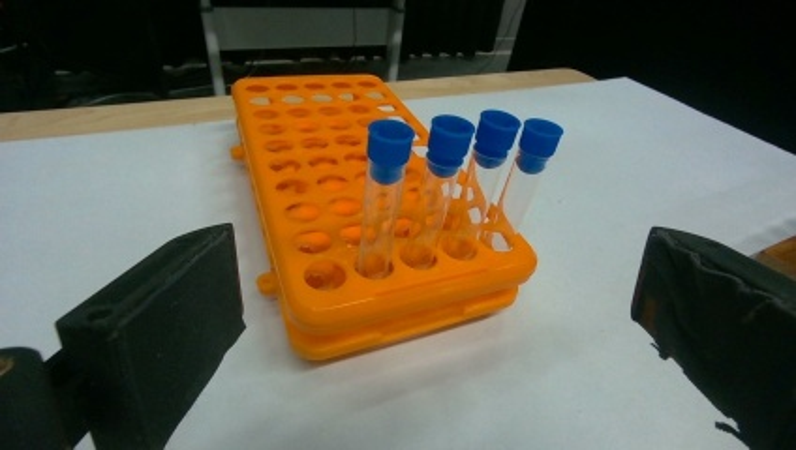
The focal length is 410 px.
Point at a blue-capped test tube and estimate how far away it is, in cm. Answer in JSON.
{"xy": [391, 135], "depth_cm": 13.9}
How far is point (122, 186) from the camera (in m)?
0.279
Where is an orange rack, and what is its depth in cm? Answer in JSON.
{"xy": [305, 115], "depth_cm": 29.7}
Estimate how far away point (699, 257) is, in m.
0.070
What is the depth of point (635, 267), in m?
0.281
